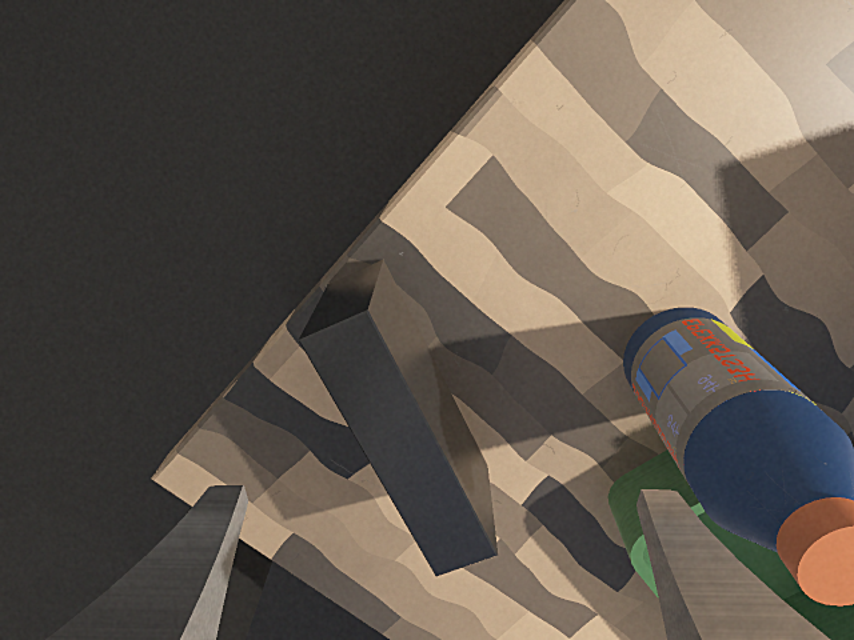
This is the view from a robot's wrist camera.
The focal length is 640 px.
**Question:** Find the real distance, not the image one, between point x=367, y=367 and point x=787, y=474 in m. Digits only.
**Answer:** 0.151

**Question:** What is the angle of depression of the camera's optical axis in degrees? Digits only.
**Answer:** 69

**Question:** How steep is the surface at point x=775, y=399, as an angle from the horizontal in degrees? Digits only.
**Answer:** 90

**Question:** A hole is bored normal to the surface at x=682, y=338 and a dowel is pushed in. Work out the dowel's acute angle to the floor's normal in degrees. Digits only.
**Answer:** 90

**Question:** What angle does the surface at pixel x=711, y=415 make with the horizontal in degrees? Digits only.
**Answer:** 89

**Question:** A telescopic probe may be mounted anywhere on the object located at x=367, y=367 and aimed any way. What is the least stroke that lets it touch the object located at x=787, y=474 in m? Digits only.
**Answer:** 0.086

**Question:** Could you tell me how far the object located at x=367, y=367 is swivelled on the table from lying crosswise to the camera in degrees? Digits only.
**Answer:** 65

